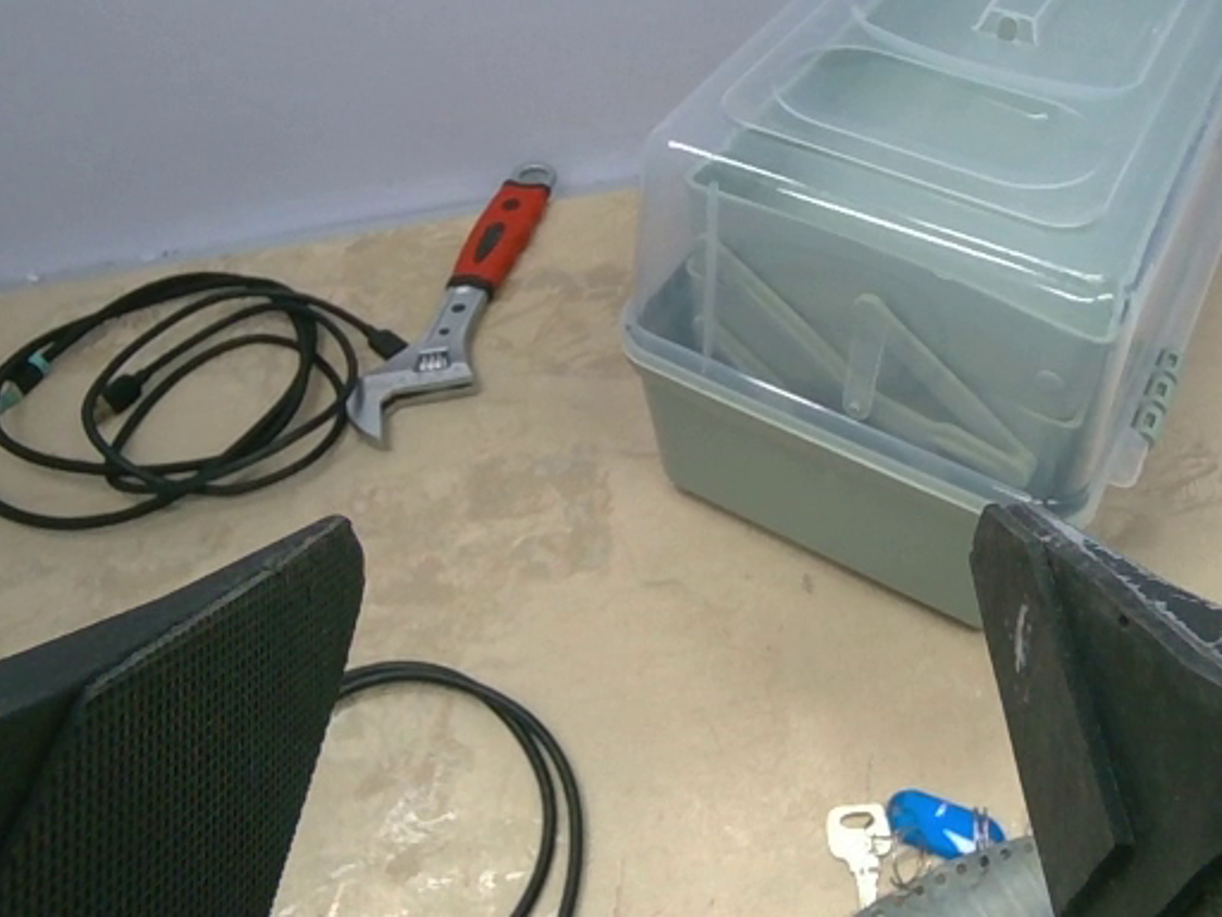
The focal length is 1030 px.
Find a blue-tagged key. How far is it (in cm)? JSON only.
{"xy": [936, 827], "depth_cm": 40.9}
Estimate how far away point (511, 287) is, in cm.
63.6
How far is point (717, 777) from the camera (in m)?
0.426
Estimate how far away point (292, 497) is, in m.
0.523
